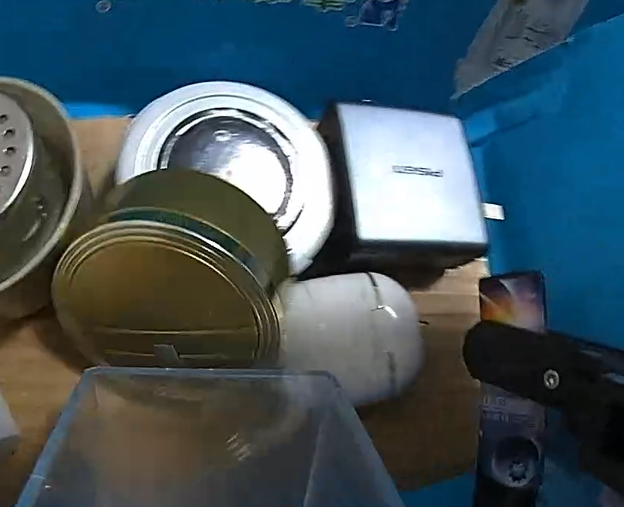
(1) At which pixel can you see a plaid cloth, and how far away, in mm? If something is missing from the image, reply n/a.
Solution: n/a
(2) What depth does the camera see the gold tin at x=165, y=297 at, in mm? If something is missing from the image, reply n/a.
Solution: approx. 119 mm
